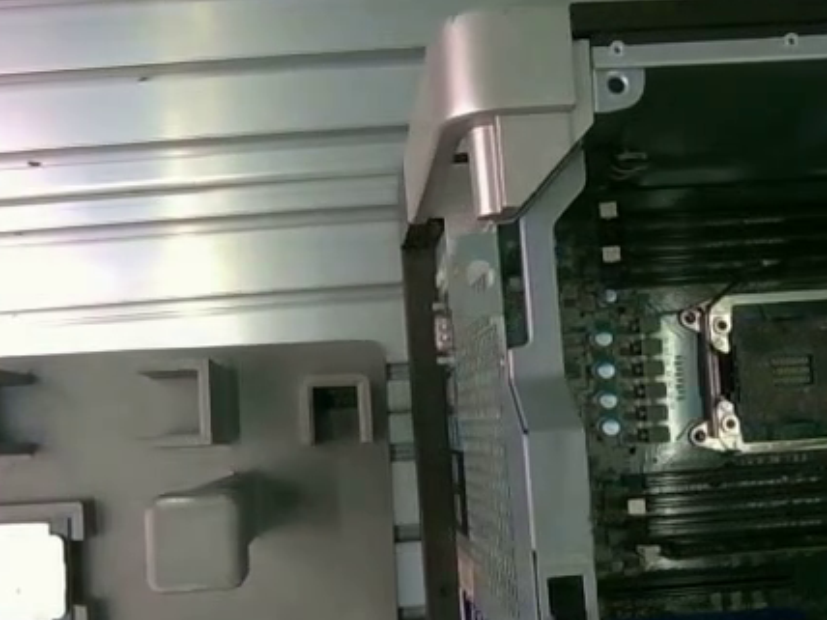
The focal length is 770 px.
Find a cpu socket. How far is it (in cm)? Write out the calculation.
Pixel: (800, 375)
Endpoints: (790, 293), (800, 449)
Apparent span = √((800 − 790)² + (449 − 293)²) = 156 px
Actual span ≈ 7.5 cm
Depth = focal length × actual span / apparent span = 770 × 7.5 / 156 = 37.0 cm
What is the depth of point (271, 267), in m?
0.377
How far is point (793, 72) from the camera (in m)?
0.226
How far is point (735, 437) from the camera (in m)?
0.360
